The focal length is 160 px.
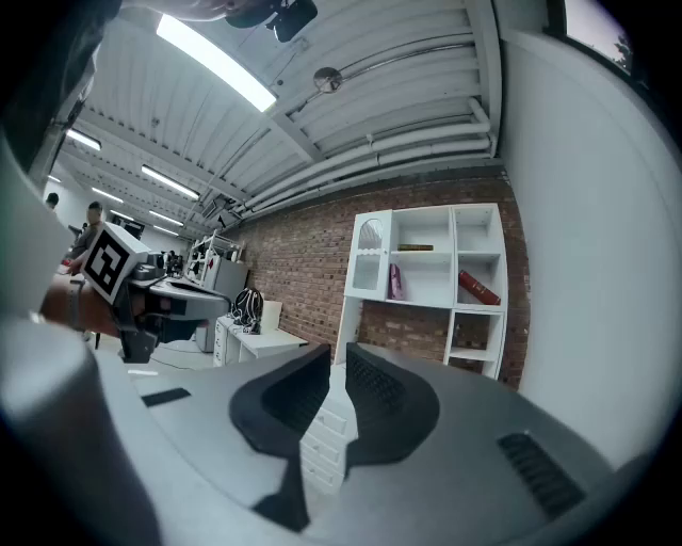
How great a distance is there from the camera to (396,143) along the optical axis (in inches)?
42.69

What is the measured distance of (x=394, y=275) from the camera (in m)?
1.016

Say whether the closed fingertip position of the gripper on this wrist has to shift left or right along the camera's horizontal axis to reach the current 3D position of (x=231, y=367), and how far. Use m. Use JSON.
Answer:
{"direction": "left", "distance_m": 0.046}

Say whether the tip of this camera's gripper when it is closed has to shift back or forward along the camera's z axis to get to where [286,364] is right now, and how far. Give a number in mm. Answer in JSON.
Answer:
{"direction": "back", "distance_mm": 32}

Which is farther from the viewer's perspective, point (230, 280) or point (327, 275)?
point (230, 280)

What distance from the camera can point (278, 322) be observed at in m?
1.867

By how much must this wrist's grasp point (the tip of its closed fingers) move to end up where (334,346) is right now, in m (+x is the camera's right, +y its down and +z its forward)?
(-0.052, 0.676, 1.310)

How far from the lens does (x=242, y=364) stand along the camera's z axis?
6.8 centimetres

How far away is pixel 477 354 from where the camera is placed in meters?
0.687

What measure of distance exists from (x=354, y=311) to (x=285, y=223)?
1.760 meters

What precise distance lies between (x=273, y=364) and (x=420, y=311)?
1245mm

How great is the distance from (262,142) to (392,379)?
8.031 feet

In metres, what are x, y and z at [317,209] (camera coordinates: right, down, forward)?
(-0.303, -0.756, 2.017)

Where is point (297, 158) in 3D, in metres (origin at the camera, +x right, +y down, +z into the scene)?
(-0.557, -1.434, 1.847)

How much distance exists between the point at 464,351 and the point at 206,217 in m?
5.031

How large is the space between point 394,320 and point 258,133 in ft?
8.079

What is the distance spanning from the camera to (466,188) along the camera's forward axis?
1.097 m

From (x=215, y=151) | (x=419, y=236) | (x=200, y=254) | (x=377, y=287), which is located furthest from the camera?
(x=200, y=254)

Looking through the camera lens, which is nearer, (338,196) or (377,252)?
(377,252)

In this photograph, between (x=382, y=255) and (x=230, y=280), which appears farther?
(x=230, y=280)

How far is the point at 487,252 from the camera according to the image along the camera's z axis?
2.349 ft

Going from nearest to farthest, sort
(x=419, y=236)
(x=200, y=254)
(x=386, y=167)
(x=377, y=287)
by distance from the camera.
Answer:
1. (x=377, y=287)
2. (x=419, y=236)
3. (x=386, y=167)
4. (x=200, y=254)

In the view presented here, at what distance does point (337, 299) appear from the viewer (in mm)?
1524

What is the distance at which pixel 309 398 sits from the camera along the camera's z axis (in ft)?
0.264

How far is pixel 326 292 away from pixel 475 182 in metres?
1.728

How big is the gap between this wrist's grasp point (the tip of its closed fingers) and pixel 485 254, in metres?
1.045

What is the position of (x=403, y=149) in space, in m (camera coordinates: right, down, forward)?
(0.583, -1.092, 1.247)
